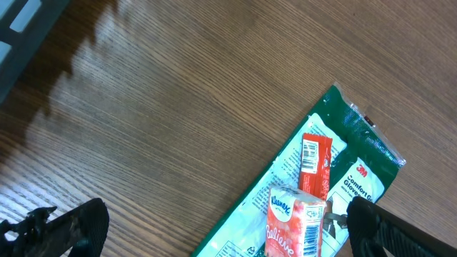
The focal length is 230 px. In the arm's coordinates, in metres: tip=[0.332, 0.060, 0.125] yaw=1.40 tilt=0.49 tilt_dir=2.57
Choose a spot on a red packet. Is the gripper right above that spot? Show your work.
Red packet: at (316, 153)
Going straight down, the gripper lands at: (200, 160)
Error right in the image ≈ 0.115 m
Error up in the image ≈ 0.008 m
Image right, in the arm's axes = (cos(yaw), sin(yaw)) = (cos(1.40), sin(1.40)) = (0.170, 0.985)
Image up, in the arm's axes = (-sin(yaw), cos(yaw)) = (-0.985, 0.170)
Move = error right × image right + error up × image up = 0.115 × (0.170, 0.985) + 0.008 × (-0.985, 0.170) = (0.012, 0.115) m
Target = tip + move = (0.332, 0.060) + (0.012, 0.115) = (0.344, 0.175) m
Length of the move = √(0.012² + 0.115²) = 0.116 m
Lined up (within 0.02 m)? 0.116 ≥ 0.02, so no
